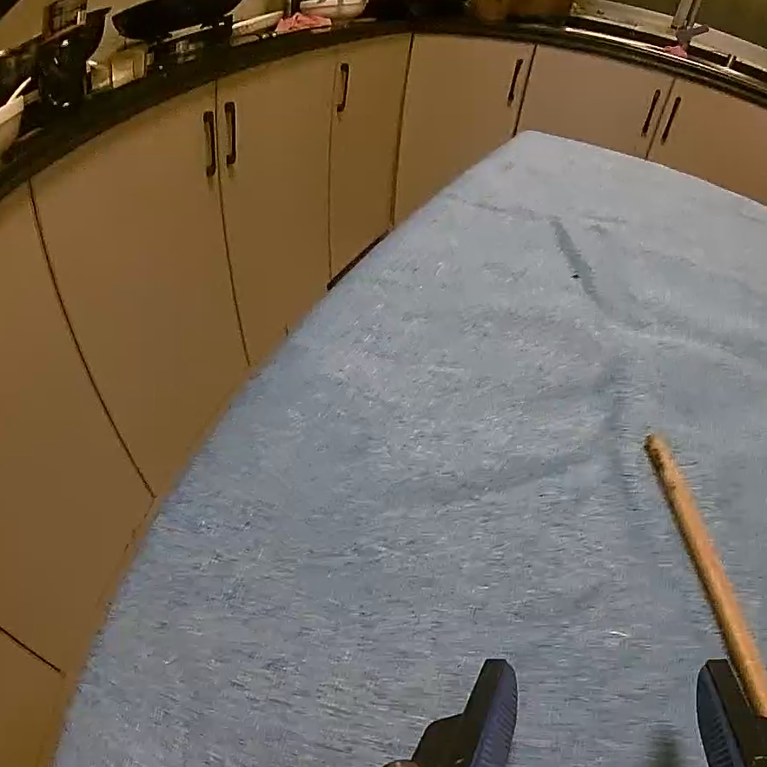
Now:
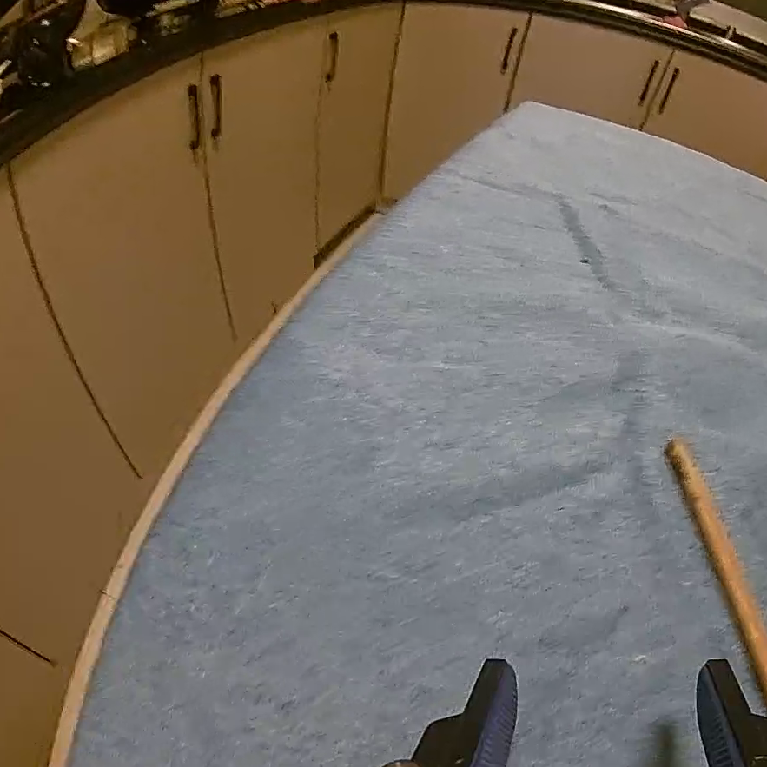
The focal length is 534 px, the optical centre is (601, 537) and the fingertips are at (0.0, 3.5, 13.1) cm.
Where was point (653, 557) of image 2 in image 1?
[629, 540]
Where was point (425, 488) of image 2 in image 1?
[413, 474]
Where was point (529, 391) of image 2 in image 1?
[516, 391]
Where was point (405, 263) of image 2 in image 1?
[405, 278]
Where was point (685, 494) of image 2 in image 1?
[662, 484]
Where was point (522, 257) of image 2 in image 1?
[515, 273]
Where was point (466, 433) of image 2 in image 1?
[455, 426]
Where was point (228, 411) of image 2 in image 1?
[233, 408]
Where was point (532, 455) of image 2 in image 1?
[515, 448]
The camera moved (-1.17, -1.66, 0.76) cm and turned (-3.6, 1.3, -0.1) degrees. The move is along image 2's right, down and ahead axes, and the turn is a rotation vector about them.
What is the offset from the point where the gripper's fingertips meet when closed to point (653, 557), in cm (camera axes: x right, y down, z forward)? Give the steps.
Match in image 1: (629, 540)
Lens distortion: small
Without the rotation = (629, 540) rotated by (3.6, -1.3, 0.1) degrees = (617, 506)
Parallax in y = 506 - 557 = -51 px
Pixels from centre = 506 - 537 = -31 px
Depth = (focal length * move down - pixels from centre * move ahead) / parallax = (534 * (-1.66) - (-31) * 0.76) / (-51) = (-886.44 - (-23.56)) / (-51) = -862.88 / (-51) = 16.9 cm
Right of the camera = (x - centre x) * depth / focal length = (653 - 601) * 16.9 / 534 = 1.6 cm
Down from the camera = (y - centre y) * depth / focal length = (557 - 537) * 16.9 / 534 = 0.6 cm
Offset = (right, down, depth) - fingertips = (1.6, 0.6, 16.9) - (0.0, 3.5, 13.1) = (1.6, -2.9, 3.8) cm
Between the fingers? no
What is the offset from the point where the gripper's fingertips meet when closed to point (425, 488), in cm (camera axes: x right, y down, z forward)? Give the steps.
Match in image 1: (413, 474)
Lens distortion: small
Without the rotation = (413, 474) rotated by (3.6, -1.3, 0.1) degrees = (398, 439)
Parallax in y = 439 - 488 = -49 px
Pixels from centre = 439 - 537 = -98 px
Depth = (focal length * move down - pixels from centre * move ahead) / parallax = (534 * (-1.66) - (-98) * 0.76) / (-49) = (-886.44 - (-74.48)) / (-49) = -811.96 / (-49) = 16.6 cm
Right of the camera ≈ -5.7 cm
Down from the camera ≈ -1.6 cm
Offset = (right, down, depth) - fingertips = (-5.7, -1.6, 16.6) - (0.0, 3.5, 13.1) = (-5.7, -5.1, 3.5) cm
Between the fingers? no
